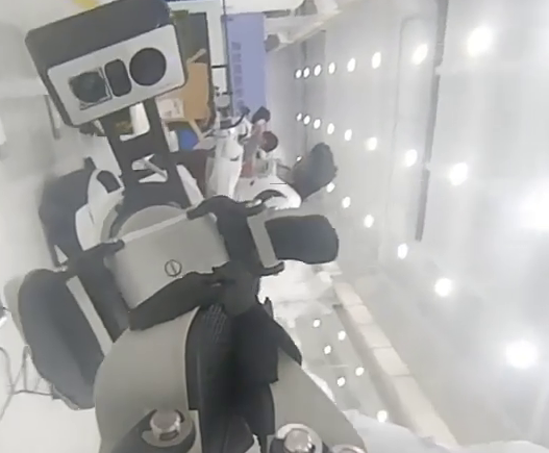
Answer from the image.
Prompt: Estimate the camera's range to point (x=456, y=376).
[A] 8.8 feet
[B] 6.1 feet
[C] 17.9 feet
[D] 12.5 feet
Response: [C] 17.9 feet

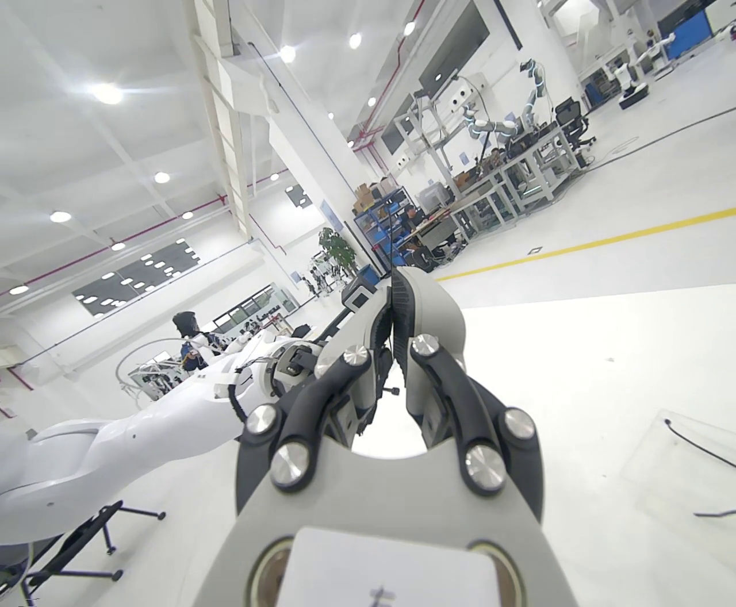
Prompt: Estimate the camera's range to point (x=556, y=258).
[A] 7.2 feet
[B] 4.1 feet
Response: [A] 7.2 feet

